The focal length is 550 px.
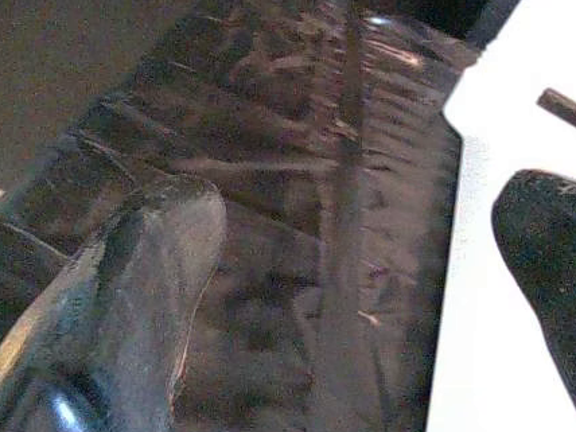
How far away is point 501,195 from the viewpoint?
10.2cm

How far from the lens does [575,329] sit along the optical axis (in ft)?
0.253

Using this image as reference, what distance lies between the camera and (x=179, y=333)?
3.50 inches

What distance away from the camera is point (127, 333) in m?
0.068

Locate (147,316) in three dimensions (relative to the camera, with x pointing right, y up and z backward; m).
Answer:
(-0.018, -0.013, -0.074)

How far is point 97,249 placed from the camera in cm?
7.2

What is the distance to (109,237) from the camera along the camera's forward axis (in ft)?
0.242

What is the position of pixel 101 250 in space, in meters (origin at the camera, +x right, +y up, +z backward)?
(-0.023, -0.004, -0.071)

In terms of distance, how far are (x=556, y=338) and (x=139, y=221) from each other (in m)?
0.063

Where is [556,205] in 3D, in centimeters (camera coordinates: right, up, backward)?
(4.1, 0.2, -8.3)

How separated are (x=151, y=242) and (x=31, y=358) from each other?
0.065 ft

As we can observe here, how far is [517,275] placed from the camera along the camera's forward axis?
9.6cm

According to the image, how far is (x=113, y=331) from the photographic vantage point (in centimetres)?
6.5

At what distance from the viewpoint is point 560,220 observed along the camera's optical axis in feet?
0.266
